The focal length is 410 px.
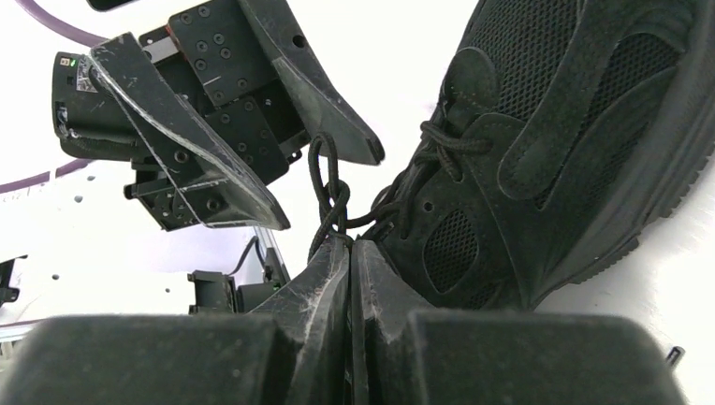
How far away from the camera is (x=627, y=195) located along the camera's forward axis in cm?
13.5

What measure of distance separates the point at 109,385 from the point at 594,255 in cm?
16.5

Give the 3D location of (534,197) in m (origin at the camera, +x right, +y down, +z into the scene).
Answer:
(0.058, -0.002, 0.133)

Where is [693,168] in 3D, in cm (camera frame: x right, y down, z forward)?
(11.3, -1.1, 13.4)

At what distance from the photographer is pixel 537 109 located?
0.124 m

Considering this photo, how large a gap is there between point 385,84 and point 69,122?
230 millimetres

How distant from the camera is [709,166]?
0.140 m

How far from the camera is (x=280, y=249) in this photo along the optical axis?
65.5cm

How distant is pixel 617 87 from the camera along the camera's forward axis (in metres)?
0.119

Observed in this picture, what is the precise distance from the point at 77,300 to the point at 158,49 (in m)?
0.364

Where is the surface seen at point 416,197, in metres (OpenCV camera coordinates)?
(0.023, -0.002, 0.153)

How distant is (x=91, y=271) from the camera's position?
447mm

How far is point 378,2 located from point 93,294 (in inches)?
16.96

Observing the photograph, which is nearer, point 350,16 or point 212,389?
point 212,389

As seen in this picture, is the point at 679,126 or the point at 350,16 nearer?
the point at 679,126

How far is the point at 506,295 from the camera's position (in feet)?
0.477

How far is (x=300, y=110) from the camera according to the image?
228mm

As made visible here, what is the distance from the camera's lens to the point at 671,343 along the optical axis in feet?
0.495

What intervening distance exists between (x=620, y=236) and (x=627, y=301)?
0.120 ft

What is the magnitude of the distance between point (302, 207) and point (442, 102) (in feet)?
1.319

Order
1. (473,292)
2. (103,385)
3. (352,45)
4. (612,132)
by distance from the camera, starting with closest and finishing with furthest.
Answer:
(103,385) < (612,132) < (473,292) < (352,45)

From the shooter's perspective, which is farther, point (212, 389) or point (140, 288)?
point (140, 288)

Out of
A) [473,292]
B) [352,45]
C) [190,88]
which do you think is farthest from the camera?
[352,45]
